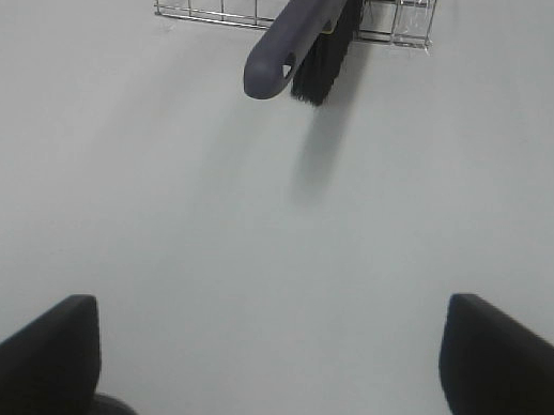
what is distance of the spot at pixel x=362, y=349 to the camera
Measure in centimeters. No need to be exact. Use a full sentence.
Relative to the camera, the spot at pixel x=362, y=349 sits at a depth of 36 cm.
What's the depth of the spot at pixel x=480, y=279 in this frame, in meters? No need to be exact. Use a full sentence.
From where the picture was taken, the spot at pixel x=480, y=279 is about 0.39 m away.
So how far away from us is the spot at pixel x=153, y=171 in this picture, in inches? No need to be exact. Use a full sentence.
The camera sees the spot at pixel x=153, y=171 at a depth of 17 in.
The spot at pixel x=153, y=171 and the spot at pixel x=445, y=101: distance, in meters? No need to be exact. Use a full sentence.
The spot at pixel x=153, y=171 and the spot at pixel x=445, y=101 sit about 0.28 m from each other.
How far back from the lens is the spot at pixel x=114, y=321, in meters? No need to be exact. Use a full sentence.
The camera sees the spot at pixel x=114, y=321 at a depth of 0.36 m.
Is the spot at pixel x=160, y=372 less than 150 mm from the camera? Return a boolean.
False
